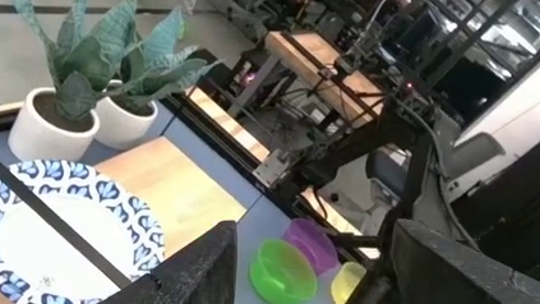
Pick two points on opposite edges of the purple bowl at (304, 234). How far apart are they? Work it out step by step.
Physical span: about 12.1 cm
Edges: (291, 221), (334, 267)
Span in the image = sqrt((334 - 291)^2 + (267 - 221)^2) = 63 px
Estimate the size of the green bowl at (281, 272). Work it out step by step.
Physical span: about 11.1 cm
Edges: (258, 252), (307, 301)
Span in the image = sqrt((307 - 258)^2 + (301 - 252)^2) = 69 px
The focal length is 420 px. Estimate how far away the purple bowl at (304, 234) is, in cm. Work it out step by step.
Distance = focal length * physical span / span in the image = 420 * 12.1 / 63 = 80.7 cm
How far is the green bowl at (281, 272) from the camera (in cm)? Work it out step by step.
Distance = focal length * physical span / span in the image = 420 * 11.1 / 69 = 67.6 cm
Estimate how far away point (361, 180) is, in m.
2.873
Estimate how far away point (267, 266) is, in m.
0.673
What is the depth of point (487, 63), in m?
4.826
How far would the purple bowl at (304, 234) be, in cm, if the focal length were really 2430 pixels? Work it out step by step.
Distance = focal length * physical span / span in the image = 2430 * 12.1 / 63 = 466.7 cm
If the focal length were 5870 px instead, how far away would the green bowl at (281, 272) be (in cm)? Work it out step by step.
Distance = focal length * physical span / span in the image = 5870 * 11.1 / 69 = 944.3 cm
